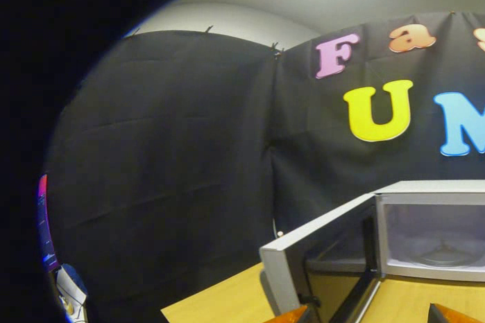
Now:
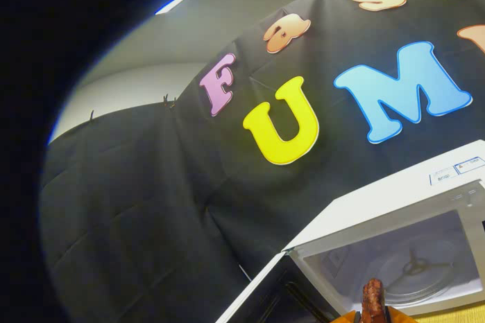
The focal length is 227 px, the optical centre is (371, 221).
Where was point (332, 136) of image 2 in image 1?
[414, 135]
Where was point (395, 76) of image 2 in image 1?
[481, 112]
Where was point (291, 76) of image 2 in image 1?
[403, 77]
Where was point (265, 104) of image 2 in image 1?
[371, 89]
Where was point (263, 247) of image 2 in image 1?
[307, 198]
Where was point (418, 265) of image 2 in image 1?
[446, 249]
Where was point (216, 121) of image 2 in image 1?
[317, 83]
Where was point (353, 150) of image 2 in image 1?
[425, 153]
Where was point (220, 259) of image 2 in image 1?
[261, 194]
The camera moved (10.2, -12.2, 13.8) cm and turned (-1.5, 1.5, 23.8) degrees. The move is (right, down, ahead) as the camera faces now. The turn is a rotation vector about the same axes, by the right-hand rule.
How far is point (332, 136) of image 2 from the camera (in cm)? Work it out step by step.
In image 1: (414, 135)
Lens distortion: too large to triangulate
Estimated depth ≈ 66.8 cm
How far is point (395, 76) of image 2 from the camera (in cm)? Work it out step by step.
In image 1: (481, 112)
Lens distortion: too large to triangulate
Estimated depth ≈ 54.4 cm
